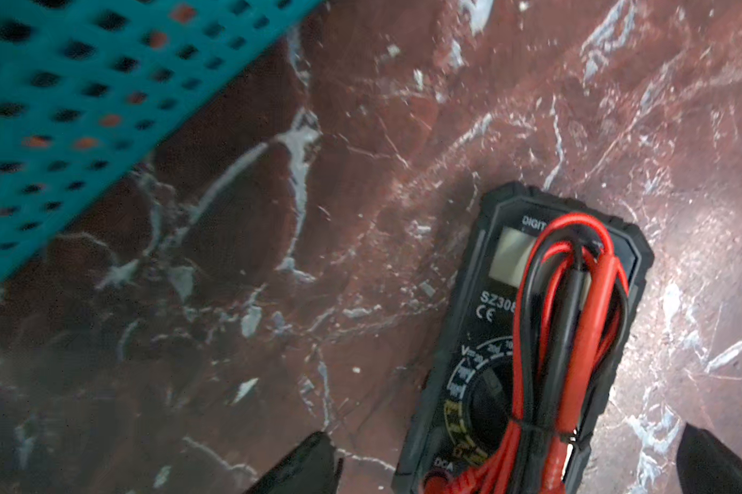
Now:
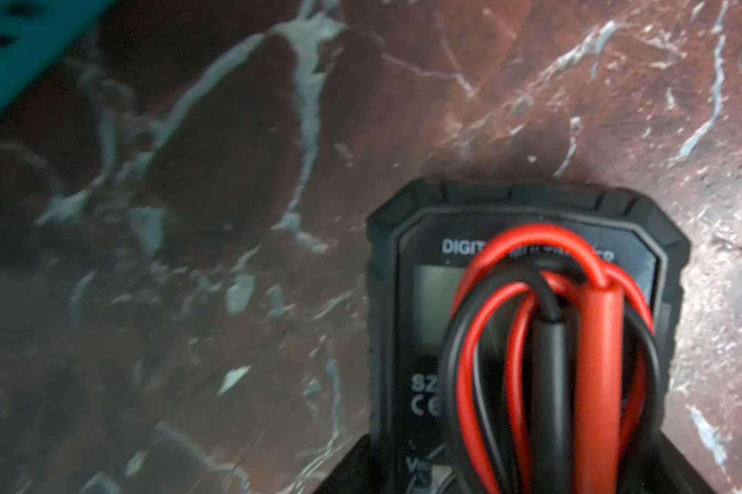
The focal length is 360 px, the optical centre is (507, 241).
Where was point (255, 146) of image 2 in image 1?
[262, 214]
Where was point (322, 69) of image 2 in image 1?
[307, 160]
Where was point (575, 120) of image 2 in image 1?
[475, 174]
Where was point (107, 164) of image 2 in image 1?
[154, 238]
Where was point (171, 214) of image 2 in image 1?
[199, 269]
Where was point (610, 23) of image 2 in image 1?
[488, 115]
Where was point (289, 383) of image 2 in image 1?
[289, 386]
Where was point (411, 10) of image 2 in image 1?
[364, 119]
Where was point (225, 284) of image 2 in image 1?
[240, 315]
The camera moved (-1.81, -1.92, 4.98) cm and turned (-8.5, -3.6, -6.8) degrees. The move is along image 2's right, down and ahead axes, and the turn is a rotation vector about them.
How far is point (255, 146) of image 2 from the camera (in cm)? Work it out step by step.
Match in image 1: (262, 214)
Lens distortion: small
Corrected for the turn = (262, 214) rotated by (8.5, 3.6, 6.8) degrees = (295, 134)
Shift in x = 295 - 255 = 40 px
Pixels from centre = 295 - 507 = -212 px
Depth = (focal length * move right - pixels from centre * move ahead) / shift = (360 * (-1.81) - (-212) * 4.98) / 40 = (-651.6 - (-1055.76)) / 40 = 404.16 / 40 = 10.1 cm
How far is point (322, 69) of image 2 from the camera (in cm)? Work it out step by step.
Match in image 1: (307, 160)
Lens distortion: small, but non-square pixels can throw off triangulation
Depth by eye ≈ 9.7 cm
